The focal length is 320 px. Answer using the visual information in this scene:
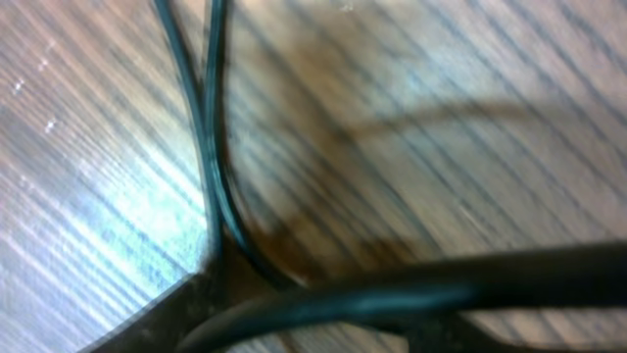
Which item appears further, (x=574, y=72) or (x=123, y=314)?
(x=123, y=314)

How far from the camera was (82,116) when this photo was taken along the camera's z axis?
0.088m

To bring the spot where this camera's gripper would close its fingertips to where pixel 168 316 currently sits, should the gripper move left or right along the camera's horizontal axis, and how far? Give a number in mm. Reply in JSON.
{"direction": "left", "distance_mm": 32}

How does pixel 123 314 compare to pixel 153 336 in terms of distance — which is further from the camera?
pixel 123 314

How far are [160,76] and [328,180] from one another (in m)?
0.054

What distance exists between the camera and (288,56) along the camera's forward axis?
0.083 meters

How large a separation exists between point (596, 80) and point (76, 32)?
137 millimetres

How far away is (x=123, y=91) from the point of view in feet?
0.283

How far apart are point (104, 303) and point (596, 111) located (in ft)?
0.505

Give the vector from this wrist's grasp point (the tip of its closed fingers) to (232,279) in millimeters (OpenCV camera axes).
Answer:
(-24, -3, 2)

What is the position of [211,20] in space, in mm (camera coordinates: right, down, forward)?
(-26, -40, 82)

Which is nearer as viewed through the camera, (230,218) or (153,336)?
(153,336)

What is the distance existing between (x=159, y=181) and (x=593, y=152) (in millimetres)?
121

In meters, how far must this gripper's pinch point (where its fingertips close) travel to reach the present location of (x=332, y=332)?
0.016

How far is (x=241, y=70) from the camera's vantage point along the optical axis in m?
0.084

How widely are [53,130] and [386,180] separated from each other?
0.095 meters

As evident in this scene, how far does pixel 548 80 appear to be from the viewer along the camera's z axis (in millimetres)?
82

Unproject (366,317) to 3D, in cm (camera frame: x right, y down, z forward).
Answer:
(1.7, 4.2, 9.3)

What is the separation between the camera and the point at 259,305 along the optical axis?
9.6 centimetres

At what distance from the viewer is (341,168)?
0.291ft

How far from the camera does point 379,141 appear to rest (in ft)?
0.285

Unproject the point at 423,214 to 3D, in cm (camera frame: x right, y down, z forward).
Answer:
(3.2, 1.1, 9.1)

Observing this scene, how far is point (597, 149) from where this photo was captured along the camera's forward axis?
0.279ft
